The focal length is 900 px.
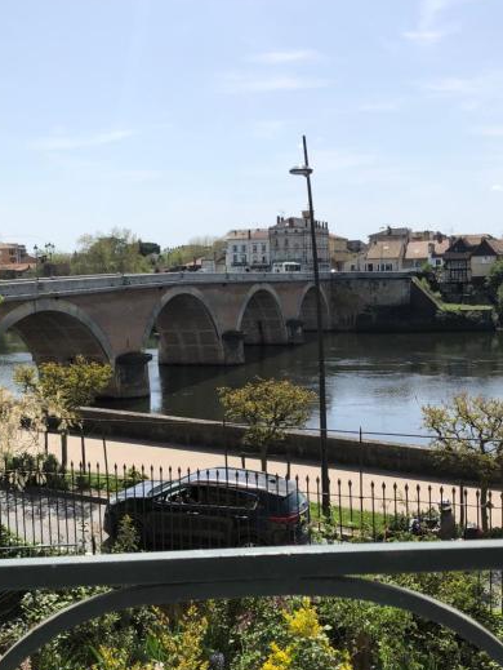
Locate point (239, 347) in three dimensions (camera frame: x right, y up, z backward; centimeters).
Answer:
(-76, -81, -5597)

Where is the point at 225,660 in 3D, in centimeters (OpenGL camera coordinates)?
(-18, -215, -587)

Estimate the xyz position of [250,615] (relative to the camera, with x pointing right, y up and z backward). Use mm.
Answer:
(-5, -1999, -6346)

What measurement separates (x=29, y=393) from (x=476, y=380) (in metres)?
28.8

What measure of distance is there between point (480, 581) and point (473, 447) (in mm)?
8187

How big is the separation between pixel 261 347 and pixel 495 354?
17915 mm

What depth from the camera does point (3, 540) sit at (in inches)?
443

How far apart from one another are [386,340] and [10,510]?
5529cm

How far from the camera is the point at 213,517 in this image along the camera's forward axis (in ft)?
37.0

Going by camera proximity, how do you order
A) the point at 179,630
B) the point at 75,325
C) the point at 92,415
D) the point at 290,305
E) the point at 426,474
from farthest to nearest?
the point at 290,305 > the point at 75,325 > the point at 92,415 > the point at 426,474 > the point at 179,630

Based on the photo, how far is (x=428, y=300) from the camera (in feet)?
254

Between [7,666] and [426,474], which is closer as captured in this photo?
[7,666]

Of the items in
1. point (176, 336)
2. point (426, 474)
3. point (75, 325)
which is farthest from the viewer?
point (176, 336)

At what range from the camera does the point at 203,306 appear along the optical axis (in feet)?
176

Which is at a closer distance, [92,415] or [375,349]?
[92,415]

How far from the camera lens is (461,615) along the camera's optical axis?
120 centimetres

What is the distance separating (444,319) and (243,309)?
2265 centimetres

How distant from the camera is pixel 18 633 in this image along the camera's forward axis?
24.5ft

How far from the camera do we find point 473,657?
640cm

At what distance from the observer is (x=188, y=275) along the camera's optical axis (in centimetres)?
5133

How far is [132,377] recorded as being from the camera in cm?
4218

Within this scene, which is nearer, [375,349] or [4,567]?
[4,567]

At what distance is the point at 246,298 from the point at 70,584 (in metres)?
58.9
